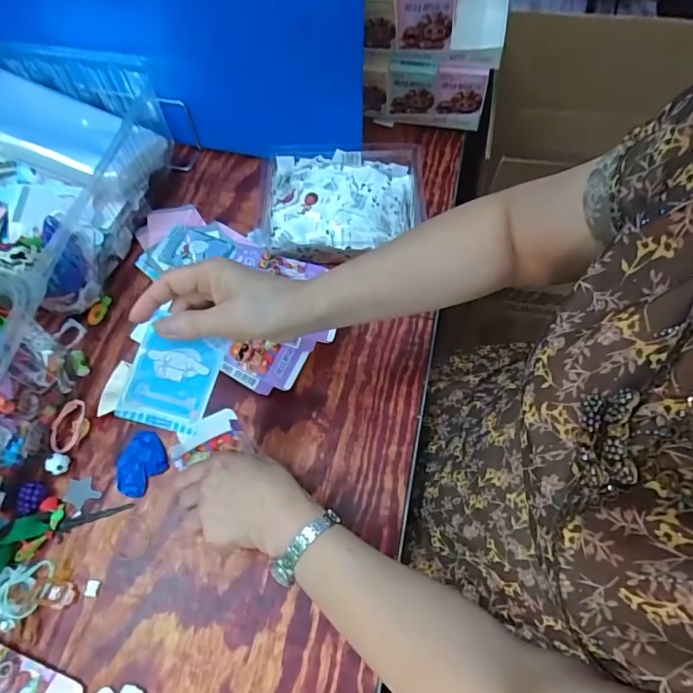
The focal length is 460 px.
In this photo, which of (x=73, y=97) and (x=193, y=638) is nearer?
(x=193, y=638)

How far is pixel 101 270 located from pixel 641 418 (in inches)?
23.27

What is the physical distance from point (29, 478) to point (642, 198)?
58.9 centimetres

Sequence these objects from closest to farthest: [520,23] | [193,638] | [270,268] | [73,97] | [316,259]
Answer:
[193,638] < [270,268] < [316,259] < [73,97] < [520,23]

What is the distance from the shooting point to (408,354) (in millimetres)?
544

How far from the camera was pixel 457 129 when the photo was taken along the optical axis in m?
0.711

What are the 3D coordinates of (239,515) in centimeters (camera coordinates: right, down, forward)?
(-8.6, 13.7, 37.5)

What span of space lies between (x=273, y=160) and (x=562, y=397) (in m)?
0.512

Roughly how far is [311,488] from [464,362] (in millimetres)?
242

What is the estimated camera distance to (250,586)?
0.443 m

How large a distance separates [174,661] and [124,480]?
179mm

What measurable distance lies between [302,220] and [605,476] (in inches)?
18.17

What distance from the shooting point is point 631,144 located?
0.280 meters

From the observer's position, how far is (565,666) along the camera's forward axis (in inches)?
10.39

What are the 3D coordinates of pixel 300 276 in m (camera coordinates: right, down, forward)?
(-0.055, -0.083, 0.546)

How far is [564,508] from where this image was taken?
249 millimetres

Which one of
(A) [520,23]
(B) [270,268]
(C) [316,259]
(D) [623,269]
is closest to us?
(D) [623,269]

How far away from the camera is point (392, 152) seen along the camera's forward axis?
62.2 cm

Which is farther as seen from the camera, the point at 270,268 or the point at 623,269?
the point at 270,268

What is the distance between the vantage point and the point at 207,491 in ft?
1.278

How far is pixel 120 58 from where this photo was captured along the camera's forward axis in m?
0.615

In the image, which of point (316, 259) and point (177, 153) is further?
point (177, 153)

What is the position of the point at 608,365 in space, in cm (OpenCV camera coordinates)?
(14.3, 1.0, 25.3)
